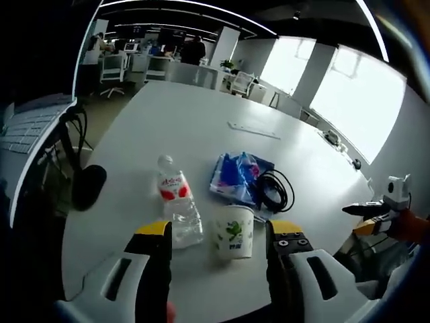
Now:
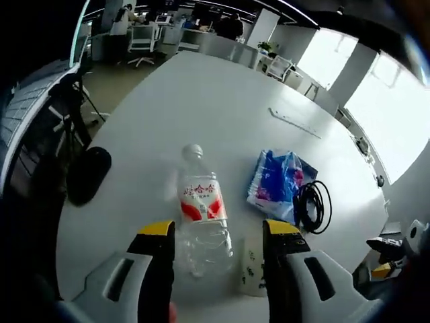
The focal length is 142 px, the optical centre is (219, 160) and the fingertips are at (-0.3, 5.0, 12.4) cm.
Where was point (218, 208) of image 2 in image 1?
[187, 198]
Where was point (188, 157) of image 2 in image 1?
[162, 165]
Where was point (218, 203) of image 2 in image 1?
[187, 194]
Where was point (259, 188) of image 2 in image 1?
[218, 181]
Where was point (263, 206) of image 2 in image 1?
[223, 192]
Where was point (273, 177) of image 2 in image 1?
[230, 172]
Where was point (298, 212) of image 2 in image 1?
[257, 195]
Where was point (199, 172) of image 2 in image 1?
[171, 172]
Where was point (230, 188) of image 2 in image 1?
[197, 183]
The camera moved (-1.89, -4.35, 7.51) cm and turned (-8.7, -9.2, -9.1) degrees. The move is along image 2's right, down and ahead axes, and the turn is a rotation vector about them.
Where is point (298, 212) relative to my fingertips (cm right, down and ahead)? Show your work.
Same point in image 1: (257, 195)
Lens distortion: too large to triangulate
Depth ≈ 21.5 cm
Right of the camera ≈ 14.3 cm
Down from the camera ≈ 9.3 cm
From the fingertips = (right, down, depth) - fingertips = (14.3, 9.3, 21.5) - (-0.3, 5.0, 12.4) = (14.6, 4.3, 9.1) cm
Between the fingers? no
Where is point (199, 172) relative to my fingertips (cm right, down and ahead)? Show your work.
Same point in image 1: (171, 172)
Lens distortion: small
Without the rotation = (171, 172) rotated by (8.7, 9.2, 9.1) degrees = (196, 145)
Parallax in y = 145 - 172 = -27 px
Pixels from centre = 145 - 160 = -15 px
Depth = (focal length · move down - pixels from centre · move ahead) / parallax = (142 · (-4.35) - (-15) · 7.51) / (-27) = (-617.7 - (-112.65)) / (-27) = -505.05 / (-27) = 18.7 cm
Right of the camera = (x - centre x) · depth / focal length = (199 - 219) · 18.7 / 142 = -2.6 cm
Down from the camera = (y - centre y) · depth / focal length = (172 - 160) · 18.7 / 142 = 1.6 cm
From the fingertips = (right, down, depth) - fingertips = (-2.6, 1.6, 18.7) - (-0.3, 5.0, 12.4) = (-2.3, -3.4, 6.3) cm
Between the fingers? no
